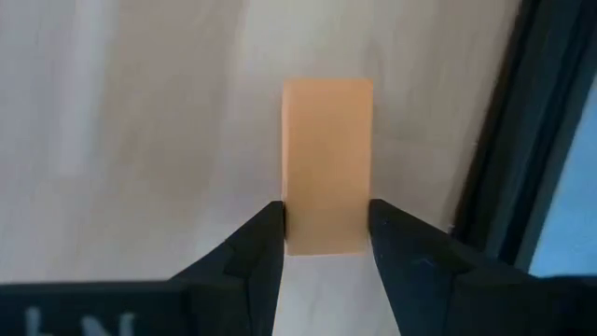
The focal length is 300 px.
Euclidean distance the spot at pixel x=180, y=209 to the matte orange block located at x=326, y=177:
2.3 in
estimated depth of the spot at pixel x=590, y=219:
4.3 in
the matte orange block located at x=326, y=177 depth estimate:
3.8 in
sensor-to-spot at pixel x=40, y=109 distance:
4.3 in
